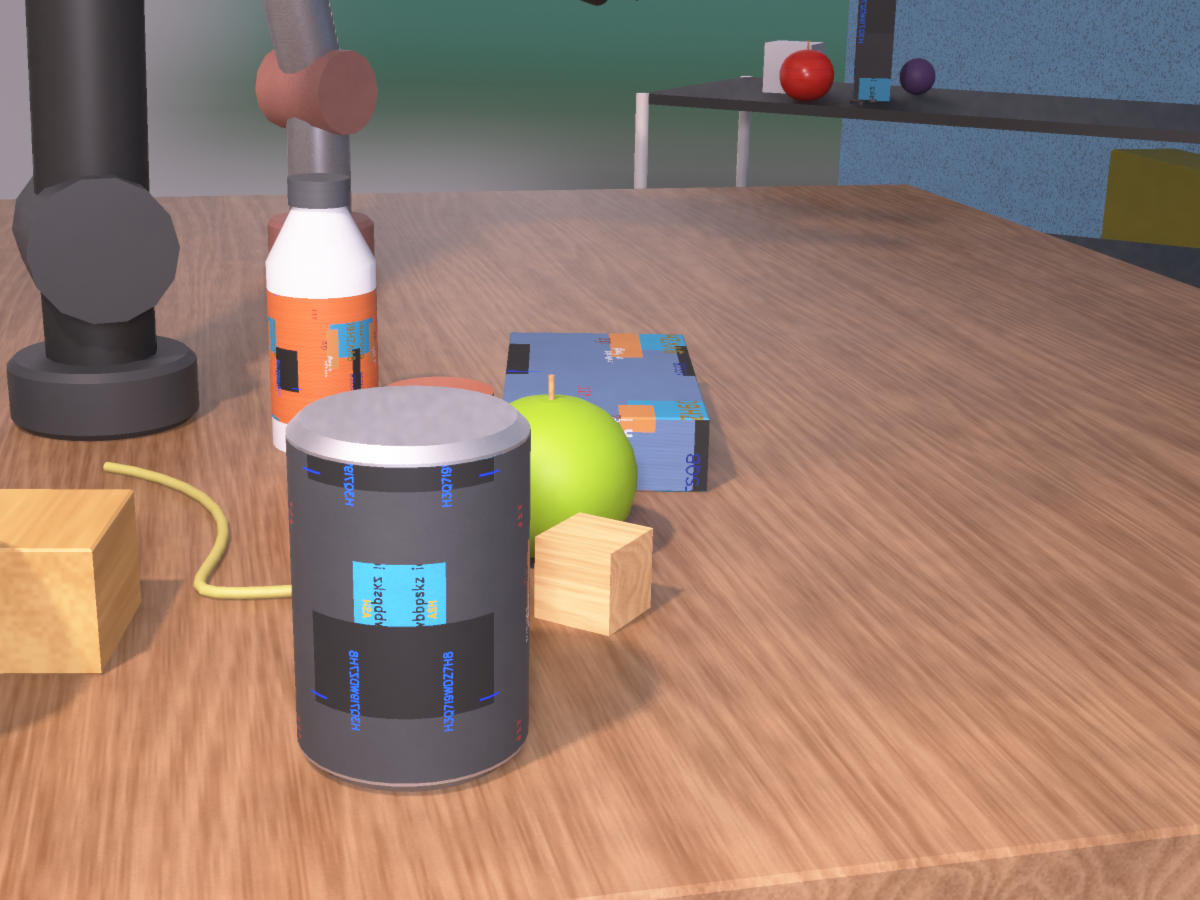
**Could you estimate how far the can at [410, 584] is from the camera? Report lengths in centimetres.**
47.9 cm

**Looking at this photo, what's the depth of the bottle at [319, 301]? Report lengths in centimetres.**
79.6 cm

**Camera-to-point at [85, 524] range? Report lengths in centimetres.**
58.5 cm

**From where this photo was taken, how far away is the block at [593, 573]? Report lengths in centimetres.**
61.3 cm

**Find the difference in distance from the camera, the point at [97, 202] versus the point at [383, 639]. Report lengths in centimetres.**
32.3 cm

